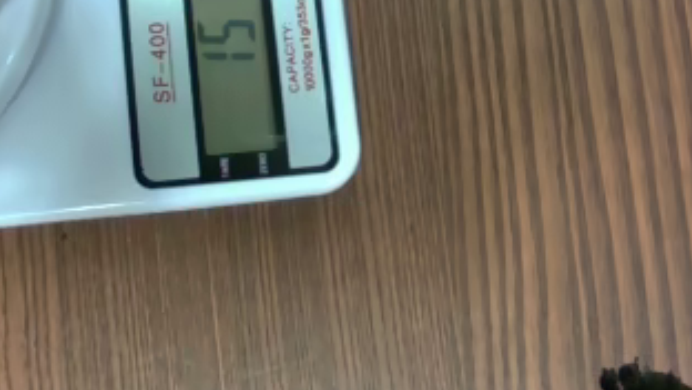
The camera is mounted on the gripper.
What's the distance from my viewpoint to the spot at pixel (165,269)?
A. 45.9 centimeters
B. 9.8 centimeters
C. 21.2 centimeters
C

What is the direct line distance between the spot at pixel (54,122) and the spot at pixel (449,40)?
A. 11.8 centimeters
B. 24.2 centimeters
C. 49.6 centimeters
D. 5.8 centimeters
A

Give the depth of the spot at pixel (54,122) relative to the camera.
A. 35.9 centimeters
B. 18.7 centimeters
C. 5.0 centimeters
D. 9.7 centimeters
B

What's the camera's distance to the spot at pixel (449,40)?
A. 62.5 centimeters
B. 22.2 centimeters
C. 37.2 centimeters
B

